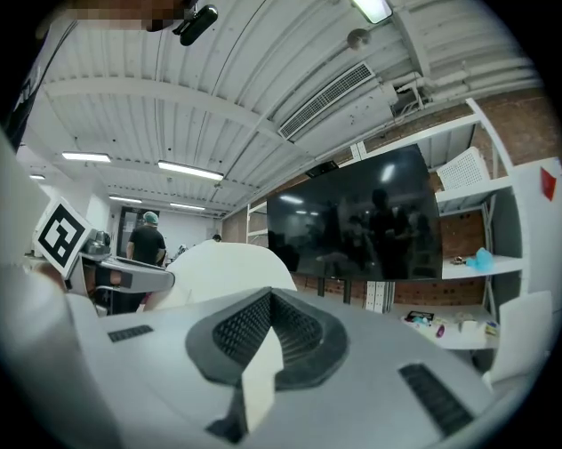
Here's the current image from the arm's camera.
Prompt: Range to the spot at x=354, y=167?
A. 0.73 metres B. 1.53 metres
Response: A.

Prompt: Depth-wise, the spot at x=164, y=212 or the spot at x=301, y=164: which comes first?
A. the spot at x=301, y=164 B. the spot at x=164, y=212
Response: A.

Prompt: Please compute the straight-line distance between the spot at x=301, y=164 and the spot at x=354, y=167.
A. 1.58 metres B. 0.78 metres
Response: A.

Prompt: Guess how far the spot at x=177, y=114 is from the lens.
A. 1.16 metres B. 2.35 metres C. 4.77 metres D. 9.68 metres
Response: A.

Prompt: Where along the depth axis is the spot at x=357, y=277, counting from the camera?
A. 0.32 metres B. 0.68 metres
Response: B.

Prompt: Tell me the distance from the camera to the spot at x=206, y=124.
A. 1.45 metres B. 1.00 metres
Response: A.

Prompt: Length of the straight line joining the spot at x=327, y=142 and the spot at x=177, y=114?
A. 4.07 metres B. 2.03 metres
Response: B.

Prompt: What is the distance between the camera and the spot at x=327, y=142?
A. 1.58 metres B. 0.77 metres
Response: A.

